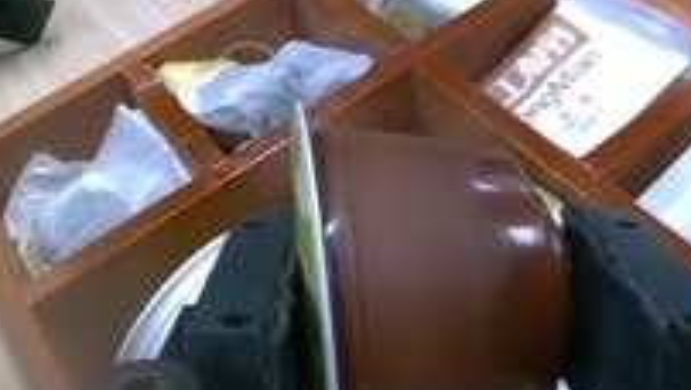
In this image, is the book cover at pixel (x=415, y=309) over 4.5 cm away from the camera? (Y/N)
The camera can't see the book cover from here.
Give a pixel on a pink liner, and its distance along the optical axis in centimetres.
I can't answer that: there isn't a pink liner in the photo.
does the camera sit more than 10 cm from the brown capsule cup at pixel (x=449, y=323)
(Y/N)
N.
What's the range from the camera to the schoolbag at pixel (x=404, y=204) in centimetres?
I can't see the schoolbag here.
